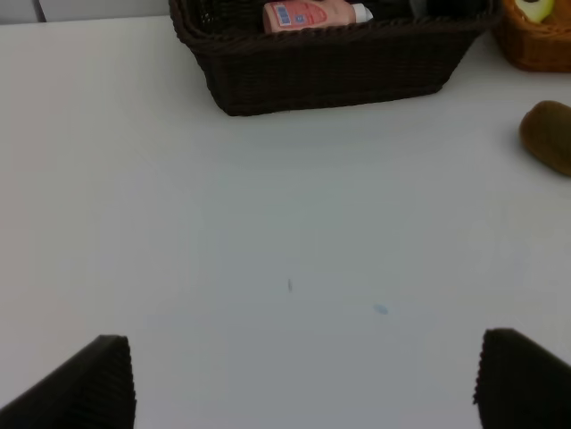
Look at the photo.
> Which of these is closer to the viewer: the kiwi at (549, 135) or the spot at (153, 71)?
The kiwi at (549, 135)
> Which of these is closer to the viewer: the spot at (227, 28) or the dark basket at (330, 63)?
The dark basket at (330, 63)
> Which of these is closer to the viewer: the spot at (110, 192) or the spot at (508, 48)?
The spot at (110, 192)
> Which of these is closer to the viewer: the spot at (85, 391) or the spot at (12, 153)?
The spot at (85, 391)
> How far into the scene is the spot at (525, 230), counting from the camera? Give it in centimetres.
47.0 cm
> Any idea how far the dark basket at (330, 63) is from the kiwi at (549, 135)? Give it in centimetres.
21.0 cm
> I'm wondering how far the spot at (12, 153) is from the spot at (110, 192). Give it in centimetres.
10.6 cm
